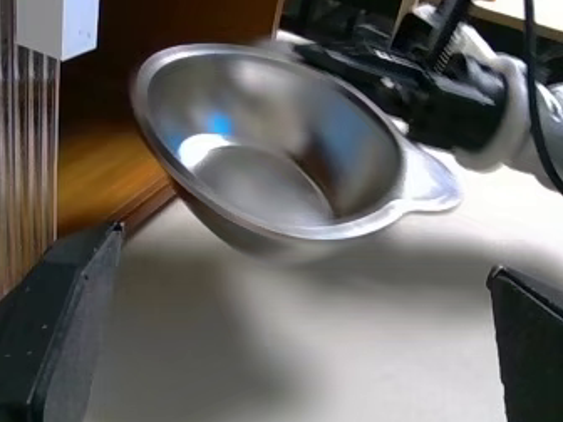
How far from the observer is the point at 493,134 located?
36.4 cm

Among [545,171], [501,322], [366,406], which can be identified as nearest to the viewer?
[501,322]

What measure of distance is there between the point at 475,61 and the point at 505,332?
0.292 metres

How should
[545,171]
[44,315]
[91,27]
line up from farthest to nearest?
[545,171] → [91,27] → [44,315]

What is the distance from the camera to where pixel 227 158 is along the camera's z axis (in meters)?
0.306

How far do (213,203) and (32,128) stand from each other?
2.76 inches

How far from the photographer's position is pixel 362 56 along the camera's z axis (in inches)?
13.86

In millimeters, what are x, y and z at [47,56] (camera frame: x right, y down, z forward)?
(-80, -53, 225)

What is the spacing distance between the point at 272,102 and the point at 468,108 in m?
0.108

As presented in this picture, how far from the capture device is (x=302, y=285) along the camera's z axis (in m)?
0.354

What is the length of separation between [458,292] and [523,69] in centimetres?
13.1

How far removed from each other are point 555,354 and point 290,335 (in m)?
0.240

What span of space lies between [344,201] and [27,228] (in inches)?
5.49

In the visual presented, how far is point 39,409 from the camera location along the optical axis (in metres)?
0.068

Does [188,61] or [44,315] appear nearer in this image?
[44,315]

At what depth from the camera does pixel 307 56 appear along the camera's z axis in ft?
1.116

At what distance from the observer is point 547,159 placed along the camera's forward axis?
36.3 centimetres

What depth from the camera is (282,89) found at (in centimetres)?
32.5

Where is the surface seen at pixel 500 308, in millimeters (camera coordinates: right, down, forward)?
(36, 16, 109)

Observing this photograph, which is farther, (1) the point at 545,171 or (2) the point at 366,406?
(1) the point at 545,171

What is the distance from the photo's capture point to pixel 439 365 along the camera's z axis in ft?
1.064

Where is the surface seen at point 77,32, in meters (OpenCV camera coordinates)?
(-0.064, -0.056, 0.207)

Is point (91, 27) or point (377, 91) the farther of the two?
point (377, 91)
